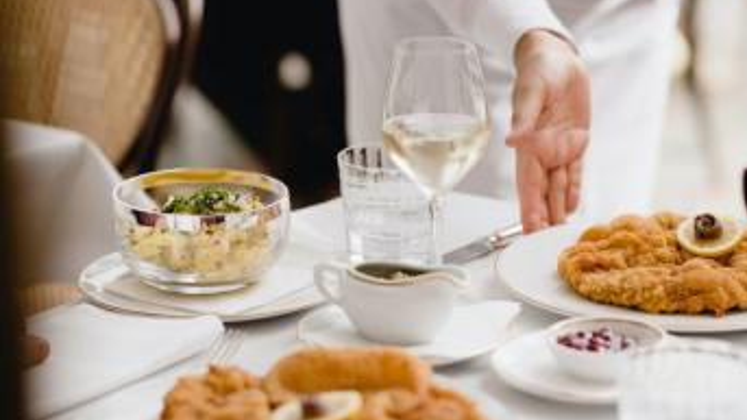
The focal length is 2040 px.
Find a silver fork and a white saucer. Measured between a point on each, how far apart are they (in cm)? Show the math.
Silver fork: at (212, 357), depth ≈ 151.3 cm
White saucer: at (190, 305), depth ≈ 161.1 cm
Offset across the image ≈ 4.9 cm
Depth offset = 161.1 - 151.3 = 9.8 cm
Total distance = √(offset across the image² + depth offset²) = √(4.9² + 9.8²) = 11.0 cm
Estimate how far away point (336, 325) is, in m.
1.556
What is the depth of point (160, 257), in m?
1.627
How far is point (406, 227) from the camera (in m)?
1.793
